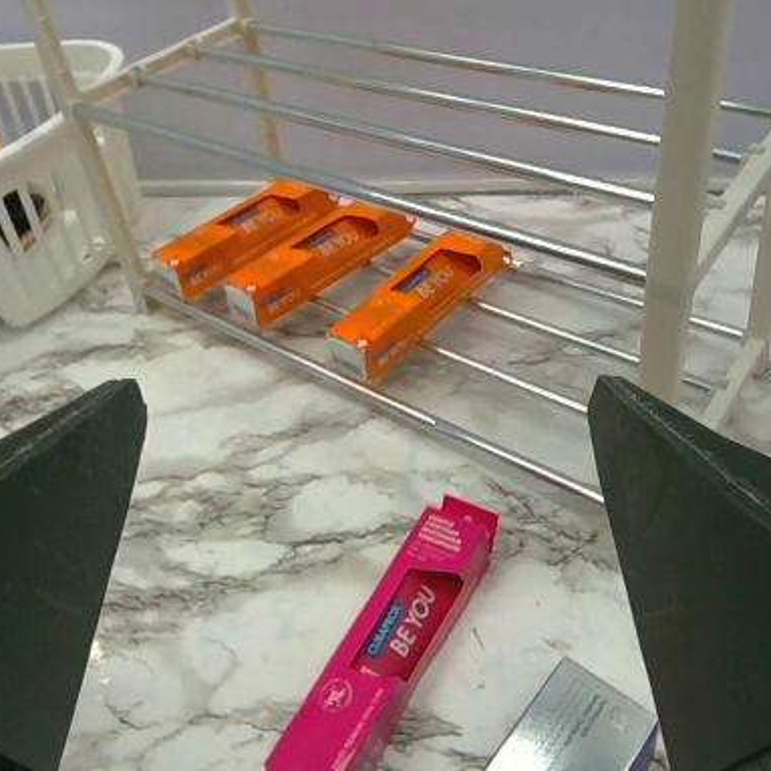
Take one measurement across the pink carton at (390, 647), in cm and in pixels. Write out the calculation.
Actual span ≈ 4.0 cm
Opposite edges: (354, 624), (424, 669)
Span in the image = √((424 - 354)² + (669 - 624)²) = 83 px
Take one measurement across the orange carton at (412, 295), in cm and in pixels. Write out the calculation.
Actual span ≈ 4.6 cm
Opposite edges: (394, 275), (437, 323)
Span in the image = √((437 - 394)² + (323 - 275)²) = 64 px
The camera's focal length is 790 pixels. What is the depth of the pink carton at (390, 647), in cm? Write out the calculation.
Distance from the camera = focal length × actual span / span in the image = 790 × 4.0 / 83 = 38.1 cm
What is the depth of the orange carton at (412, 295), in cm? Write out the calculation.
Distance from the camera = focal length × actual span / span in the image = 790 × 4.6 / 64 = 56.8 cm
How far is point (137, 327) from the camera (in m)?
0.663
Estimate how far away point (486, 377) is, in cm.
57.1
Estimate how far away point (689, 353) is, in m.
0.567
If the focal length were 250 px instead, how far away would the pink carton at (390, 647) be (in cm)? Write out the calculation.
Distance from the camera = focal length × actual span / span in the image = 250 × 4.0 / 83 = 12.0 cm
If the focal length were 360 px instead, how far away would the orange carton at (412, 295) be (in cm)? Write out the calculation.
Distance from the camera = focal length × actual span / span in the image = 360 × 4.6 / 64 = 25.9 cm
